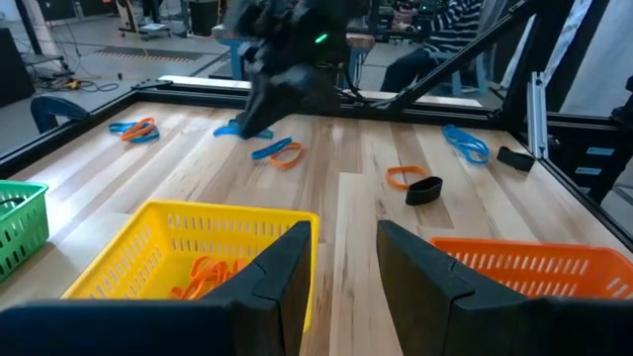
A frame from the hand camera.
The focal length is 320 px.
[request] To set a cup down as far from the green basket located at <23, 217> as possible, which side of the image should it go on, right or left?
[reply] Right
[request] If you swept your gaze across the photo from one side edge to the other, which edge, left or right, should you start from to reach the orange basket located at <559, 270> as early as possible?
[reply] Right
